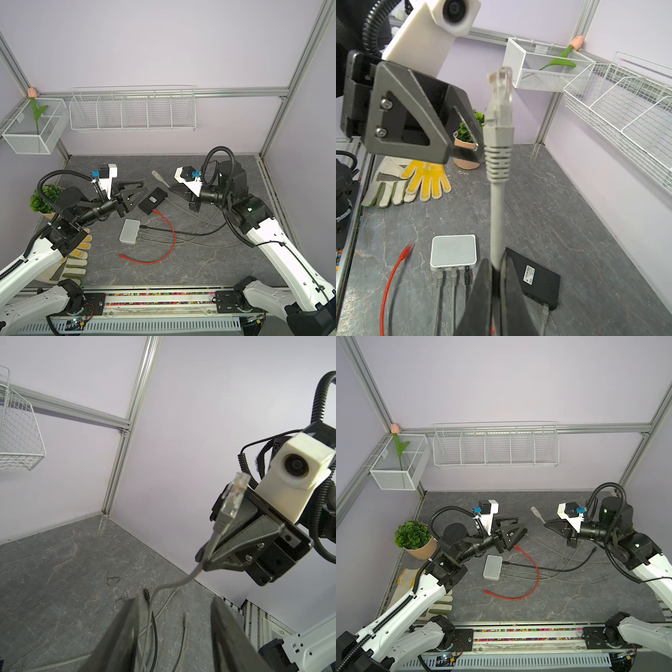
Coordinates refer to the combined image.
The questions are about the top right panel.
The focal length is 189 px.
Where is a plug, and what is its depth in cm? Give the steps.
Position in the image: (500, 87)
Edges: (498, 68), (498, 270)
Size in the image = 270 - 68 = 202 px
Real size ≈ 8.2 cm
Distance from the camera = focal length · real size / size in the image = 189 · 8.2 / 202 = 7.7 cm
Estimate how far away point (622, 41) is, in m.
0.56
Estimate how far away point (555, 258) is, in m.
0.50
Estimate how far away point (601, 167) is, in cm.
65.5
